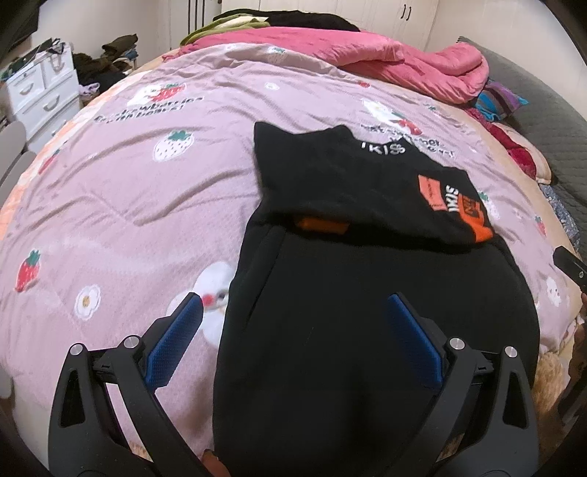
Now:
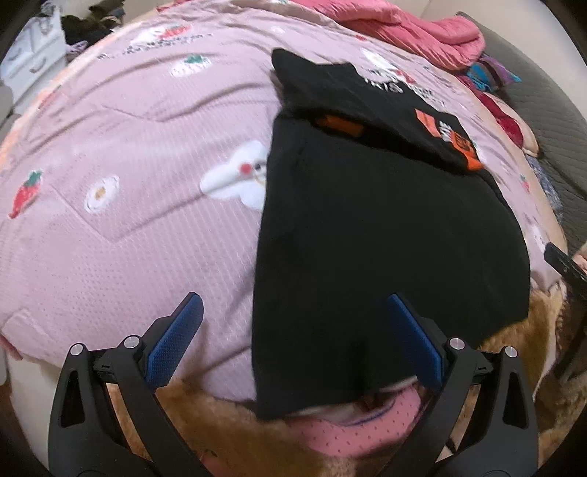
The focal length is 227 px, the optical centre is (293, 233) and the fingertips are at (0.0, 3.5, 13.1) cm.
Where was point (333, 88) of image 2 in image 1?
[318, 172]
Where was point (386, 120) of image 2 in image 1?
[377, 209]
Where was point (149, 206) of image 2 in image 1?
[124, 327]
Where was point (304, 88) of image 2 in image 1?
[282, 182]
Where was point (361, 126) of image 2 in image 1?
[345, 223]
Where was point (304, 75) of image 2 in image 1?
[285, 161]
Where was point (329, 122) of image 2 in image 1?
[307, 225]
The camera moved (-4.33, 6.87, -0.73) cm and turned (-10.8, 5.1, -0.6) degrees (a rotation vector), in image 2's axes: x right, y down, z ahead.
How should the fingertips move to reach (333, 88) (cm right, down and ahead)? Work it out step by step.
Same point in image 1: (318, 172)
Lens distortion: too large to triangulate
Estimated depth: about 24.9 cm
Right of the camera: about 5.3 cm
Down from the camera: about -18.9 cm
From the fingertips = (right, down, depth) - fingertips = (5.3, -18.9, 24.9) - (0.0, 3.5, 13.1) = (5.3, -22.4, 11.8) cm
If I closed now, would that point be between the fingertips? no
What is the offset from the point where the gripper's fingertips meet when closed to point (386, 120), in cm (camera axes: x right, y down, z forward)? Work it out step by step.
Same point in image 1: (377, 209)
Lens distortion: too large to triangulate
Estimated depth: about 23.5 cm
Right of the camera: about 11.4 cm
Down from the camera: about -13.8 cm
From the fingertips = (right, down, depth) - fingertips = (11.4, -13.8, 23.5) - (0.0, 3.5, 13.1) = (11.4, -17.3, 10.4) cm
If I closed now, would that point be between the fingertips? no
